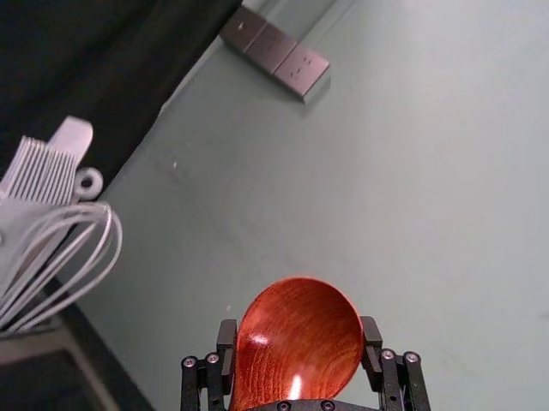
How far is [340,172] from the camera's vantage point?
2.262 feet

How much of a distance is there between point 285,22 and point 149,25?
0.29 m

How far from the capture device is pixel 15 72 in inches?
24.71

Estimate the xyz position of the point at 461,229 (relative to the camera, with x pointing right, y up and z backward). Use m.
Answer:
(0.344, -0.042, -0.618)

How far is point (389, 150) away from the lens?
0.67 metres

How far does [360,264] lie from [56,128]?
0.71m

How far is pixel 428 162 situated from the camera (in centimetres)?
64.8

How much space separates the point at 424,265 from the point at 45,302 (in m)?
0.60

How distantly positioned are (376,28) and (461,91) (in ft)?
0.72

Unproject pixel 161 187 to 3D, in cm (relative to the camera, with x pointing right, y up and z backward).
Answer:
(-26.5, 4.5, -79.6)

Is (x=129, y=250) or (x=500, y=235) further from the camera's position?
(x=129, y=250)

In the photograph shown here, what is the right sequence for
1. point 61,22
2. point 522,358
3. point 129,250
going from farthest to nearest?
point 129,250
point 61,22
point 522,358

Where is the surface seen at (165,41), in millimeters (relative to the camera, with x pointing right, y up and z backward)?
(-239, 363, -737)

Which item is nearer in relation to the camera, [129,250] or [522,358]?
[522,358]

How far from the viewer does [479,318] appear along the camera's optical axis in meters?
0.59

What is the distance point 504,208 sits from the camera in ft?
1.98

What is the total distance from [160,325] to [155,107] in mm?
501

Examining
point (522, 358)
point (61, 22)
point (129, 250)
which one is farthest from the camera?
point (129, 250)

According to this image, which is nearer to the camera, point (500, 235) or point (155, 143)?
point (500, 235)

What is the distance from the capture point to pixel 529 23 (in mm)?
629

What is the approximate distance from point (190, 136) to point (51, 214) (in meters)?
0.64

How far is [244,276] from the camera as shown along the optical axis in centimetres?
71.4

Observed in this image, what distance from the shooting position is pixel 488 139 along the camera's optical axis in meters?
0.62
